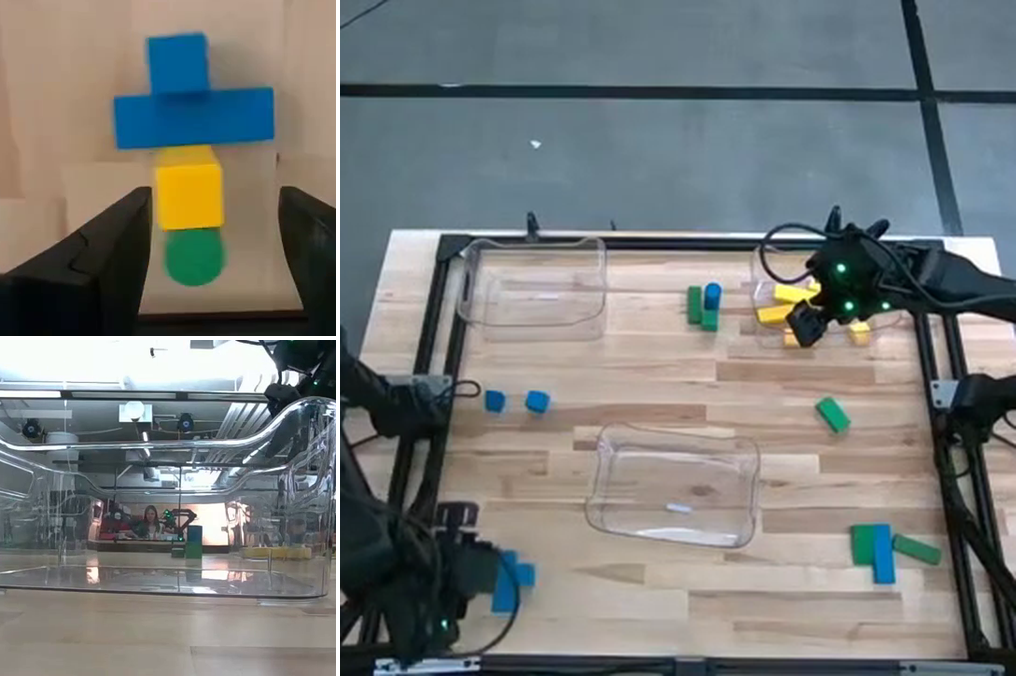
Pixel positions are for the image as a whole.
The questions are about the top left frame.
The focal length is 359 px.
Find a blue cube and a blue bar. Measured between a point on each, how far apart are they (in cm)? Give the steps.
Blue cube: at (176, 60), depth ~ 17.9 cm
Blue bar: at (193, 116), depth ~ 19.8 cm
Difference across the image ~ 2.8 cm
Depth difference = 19.8 - 17.9 = 1.9 cm
Distance = sqrt(difference across the image**2 + depth difference**2) = sqrt(2.8**2 + 1.9**2) = 3.4 cm
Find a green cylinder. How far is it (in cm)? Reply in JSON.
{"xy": [193, 257], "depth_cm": 16.2}
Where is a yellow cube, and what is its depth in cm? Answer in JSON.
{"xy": [189, 193], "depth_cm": 15.3}
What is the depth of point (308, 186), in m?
0.227
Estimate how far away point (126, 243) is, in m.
0.073
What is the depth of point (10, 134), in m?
0.214
